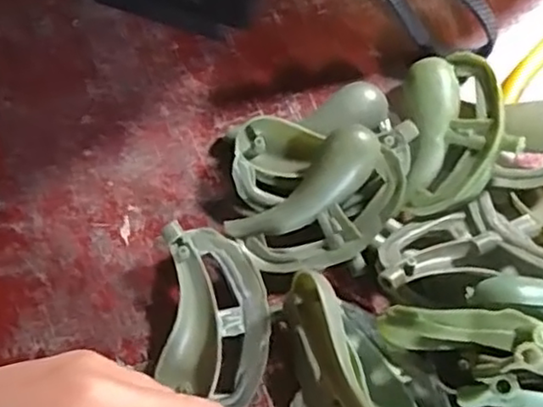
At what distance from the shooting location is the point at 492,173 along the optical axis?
25.3 cm

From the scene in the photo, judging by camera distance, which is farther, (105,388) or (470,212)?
(470,212)

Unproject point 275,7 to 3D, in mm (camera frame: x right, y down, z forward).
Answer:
(2, -85, 285)

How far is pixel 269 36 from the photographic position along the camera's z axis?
28.2 centimetres

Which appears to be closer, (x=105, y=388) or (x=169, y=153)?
(x=105, y=388)

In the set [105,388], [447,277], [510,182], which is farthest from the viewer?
[510,182]

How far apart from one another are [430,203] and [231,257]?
0.254 feet

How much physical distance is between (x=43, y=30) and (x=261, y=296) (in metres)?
0.15

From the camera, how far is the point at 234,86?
273 millimetres

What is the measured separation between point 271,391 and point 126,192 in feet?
0.31

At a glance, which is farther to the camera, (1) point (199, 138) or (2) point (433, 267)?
(1) point (199, 138)

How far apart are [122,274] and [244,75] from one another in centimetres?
9.6

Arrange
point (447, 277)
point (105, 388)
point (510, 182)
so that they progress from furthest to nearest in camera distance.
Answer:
1. point (510, 182)
2. point (447, 277)
3. point (105, 388)

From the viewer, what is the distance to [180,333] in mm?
236

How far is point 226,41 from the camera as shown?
0.915 feet

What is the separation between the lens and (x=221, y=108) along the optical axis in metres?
0.27

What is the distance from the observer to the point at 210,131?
26.7cm

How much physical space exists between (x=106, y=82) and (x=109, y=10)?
35mm

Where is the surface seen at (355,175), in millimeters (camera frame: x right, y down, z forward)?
(31, -11, 246)

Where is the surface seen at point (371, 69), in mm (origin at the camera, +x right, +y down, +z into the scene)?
(42, -57, 281)

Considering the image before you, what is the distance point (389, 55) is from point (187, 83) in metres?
0.09

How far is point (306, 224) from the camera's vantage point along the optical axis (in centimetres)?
24.9

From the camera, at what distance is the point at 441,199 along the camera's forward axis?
24.9 cm
